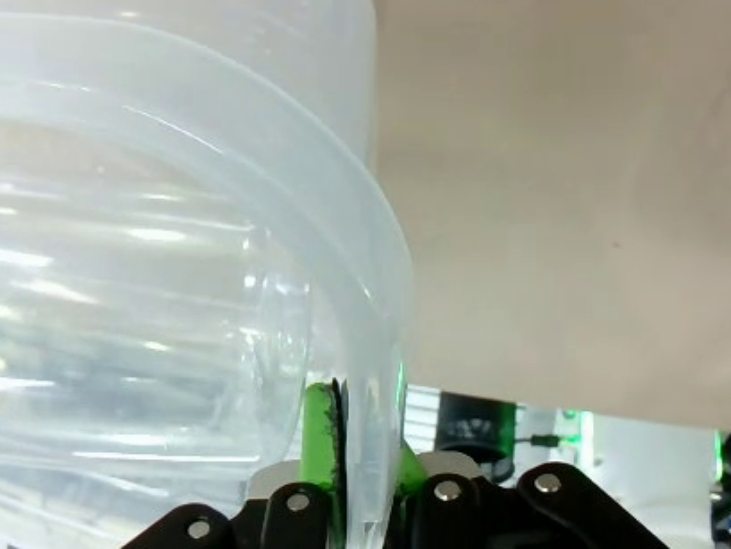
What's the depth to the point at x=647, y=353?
Around 37.2 centimetres.
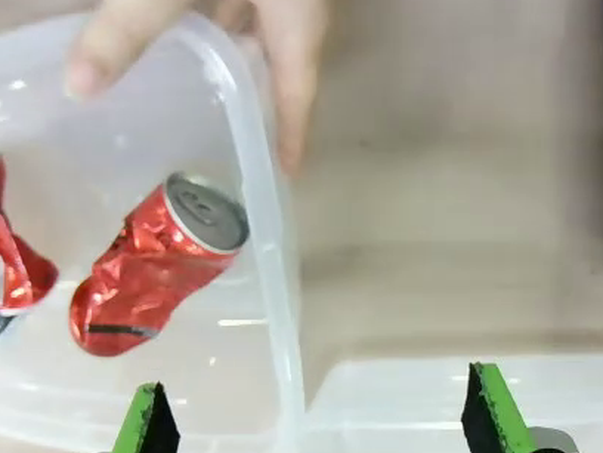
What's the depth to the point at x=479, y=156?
Around 34.6 centimetres.
